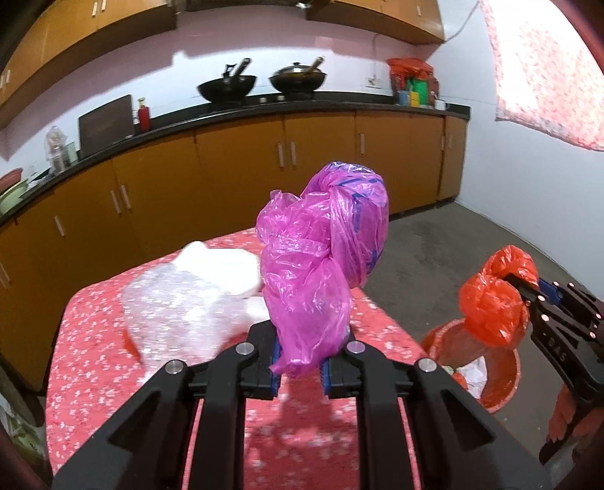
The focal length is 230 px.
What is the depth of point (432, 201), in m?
1.557
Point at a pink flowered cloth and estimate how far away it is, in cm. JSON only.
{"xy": [301, 436], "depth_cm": 16.1}
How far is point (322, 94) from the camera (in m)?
1.394
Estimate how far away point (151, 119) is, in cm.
104.0
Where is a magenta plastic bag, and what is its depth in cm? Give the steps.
Pixel: (324, 239)
Edge pixels: (261, 275), (375, 263)
Size in pixels = sqrt((375 - 261)**2 + (275 - 263)**2) = 115 px
Actual size ~ 5.5 cm
Distance from the camera = focal length * actual size / size in pixels = 230 * 5.5 / 115 = 11.0 cm
